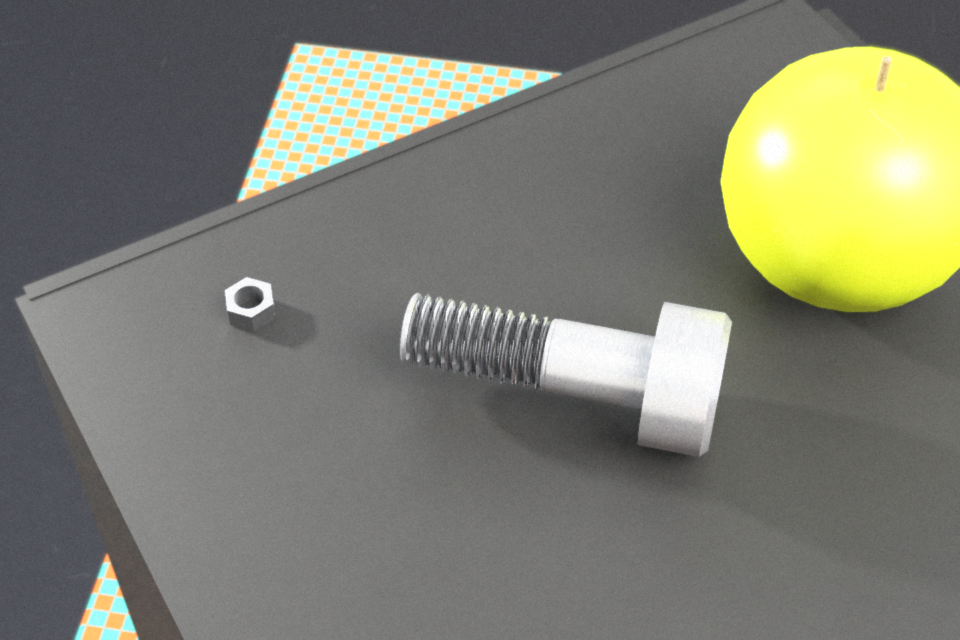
What is the true 3D distance from the spot at 880,133 to the spot at 257,46? Reply in plain English.

Measured in 3D, the distance from the spot at 880,133 to the spot at 257,46 is 62.5 inches.

Say the depth of the nut at 247,294. Reply in plain English.

The distance from the camera to the nut at 247,294 is 17.9 inches.

Could you check which is nearer to the camera, the spot at 13,296 or the bolt at 586,361? Reply in plain English.

Looking at the spot at 13,296 and the bolt at 586,361, what sits nearer the lens is the bolt at 586,361.

Which has the lower depth value, the spot at 257,46 or the spot at 102,450? Reply in plain English.

Depth-wise, of the spot at 257,46 and the spot at 102,450, the nearer is the spot at 102,450.

Depth of the spot at 918,505 from the viewer? Reply in plain English.

The distance between the lens and the spot at 918,505 is 16.3 inches.

Checking: how far is the spot at 816,569 from my camera right now? Reply in plain English.

Measured from the camera, the spot at 816,569 is 15.8 inches away.

Give me the range from the camera to the spot at 186,291. Reply in plain English.

Relative to the camera, the spot at 186,291 sits at a depth of 18.1 inches.

Distance of the spot at 880,133 from the lens? Reply in plain English.

The spot at 880,133 has a depth from the camera of 16.0 inches.

